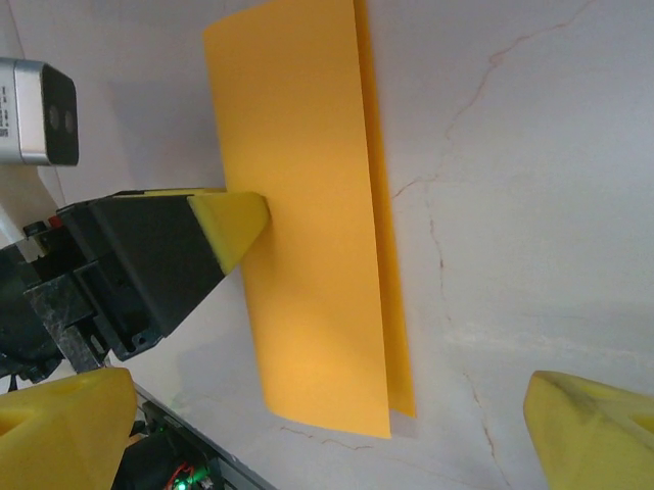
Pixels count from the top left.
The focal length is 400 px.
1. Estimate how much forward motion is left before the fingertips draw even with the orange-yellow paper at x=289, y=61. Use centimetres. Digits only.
14.2
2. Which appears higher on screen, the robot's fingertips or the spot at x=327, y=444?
the robot's fingertips
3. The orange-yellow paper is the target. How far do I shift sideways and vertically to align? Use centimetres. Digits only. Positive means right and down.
[-2.0, -6.5]
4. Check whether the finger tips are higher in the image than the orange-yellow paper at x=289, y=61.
no
